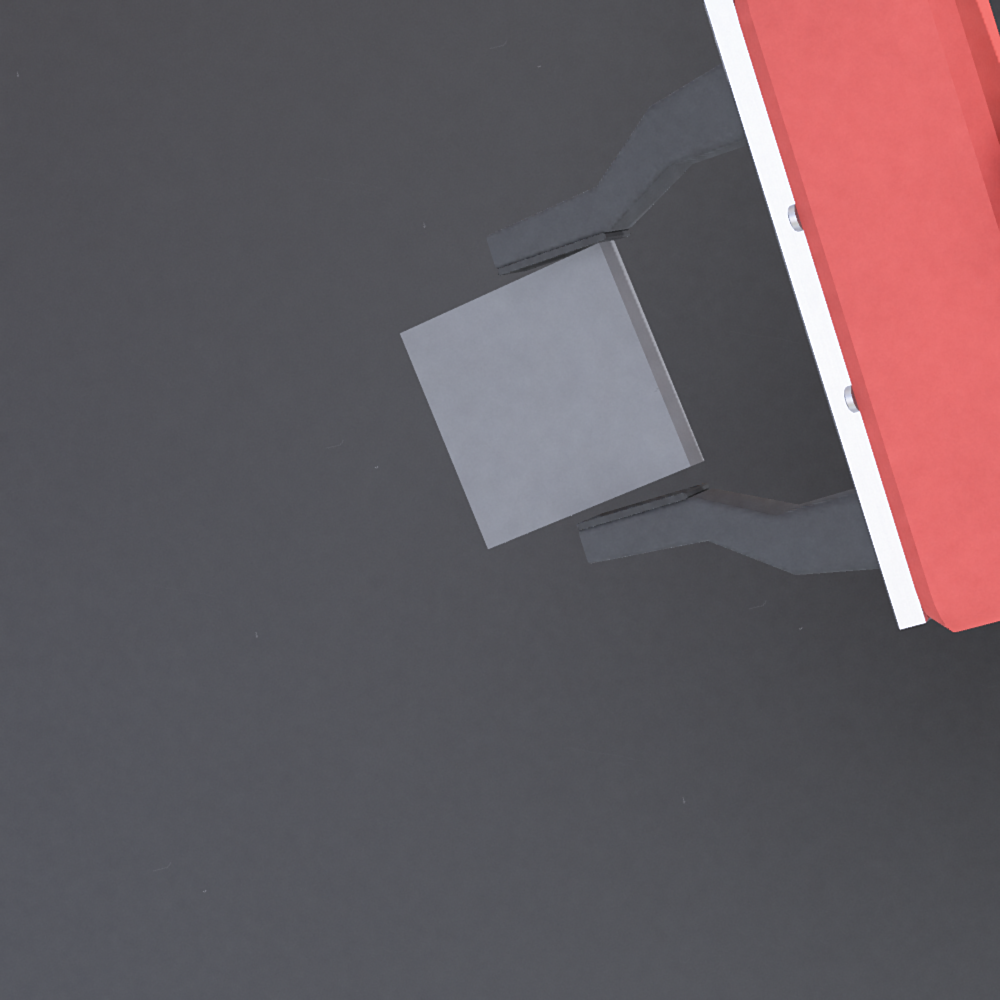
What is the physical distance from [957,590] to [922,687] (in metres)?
1.009

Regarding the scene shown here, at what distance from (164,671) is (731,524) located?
3.306 ft

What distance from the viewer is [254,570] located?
1501 mm

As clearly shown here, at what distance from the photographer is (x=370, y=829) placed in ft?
4.833

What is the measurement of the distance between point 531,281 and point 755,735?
97.8 centimetres

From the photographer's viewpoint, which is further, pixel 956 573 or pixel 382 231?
pixel 382 231

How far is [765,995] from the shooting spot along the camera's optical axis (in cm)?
145.3

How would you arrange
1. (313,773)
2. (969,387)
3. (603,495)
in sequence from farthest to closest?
(313,773)
(603,495)
(969,387)

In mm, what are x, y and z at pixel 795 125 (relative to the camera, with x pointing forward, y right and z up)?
(487, 52, 66)

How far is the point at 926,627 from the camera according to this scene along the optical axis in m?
1.489

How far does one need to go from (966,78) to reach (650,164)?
0.063m

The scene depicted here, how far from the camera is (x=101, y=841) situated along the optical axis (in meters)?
1.474

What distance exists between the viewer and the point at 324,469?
1511 millimetres

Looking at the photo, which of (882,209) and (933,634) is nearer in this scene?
(882,209)

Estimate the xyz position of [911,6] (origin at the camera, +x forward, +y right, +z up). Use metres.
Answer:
(0.476, 0.071, 0.085)

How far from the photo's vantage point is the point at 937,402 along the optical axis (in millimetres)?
485

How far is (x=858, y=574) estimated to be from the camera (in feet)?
4.905

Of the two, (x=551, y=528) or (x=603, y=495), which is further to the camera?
(x=551, y=528)

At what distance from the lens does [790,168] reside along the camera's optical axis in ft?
1.611

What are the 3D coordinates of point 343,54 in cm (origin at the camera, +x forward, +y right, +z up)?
(155.6, -8.8, 25.2)

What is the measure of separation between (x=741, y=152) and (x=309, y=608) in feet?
1.151

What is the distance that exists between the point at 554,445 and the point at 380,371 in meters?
0.997

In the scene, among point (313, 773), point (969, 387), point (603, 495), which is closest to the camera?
point (969, 387)
